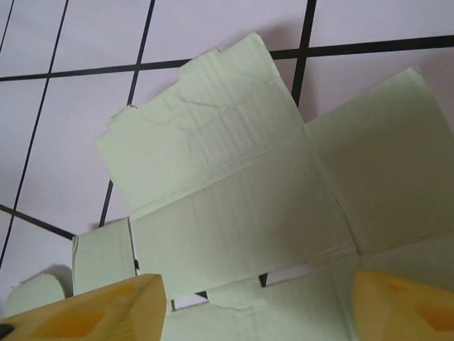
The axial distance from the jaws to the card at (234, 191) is 0.047 m.
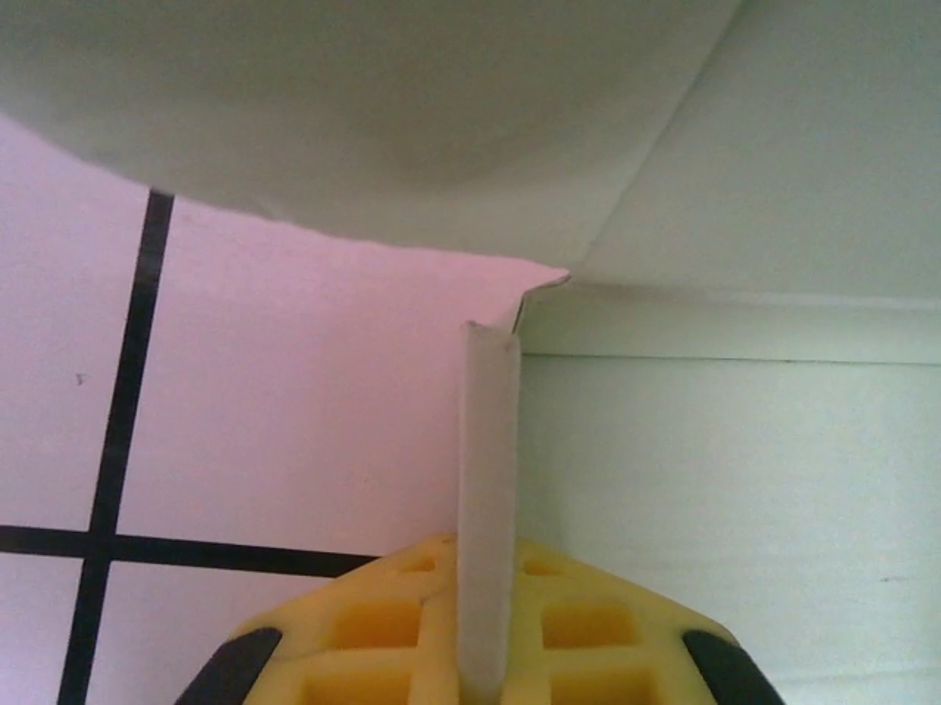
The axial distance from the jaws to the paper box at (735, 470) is 0.009 m.
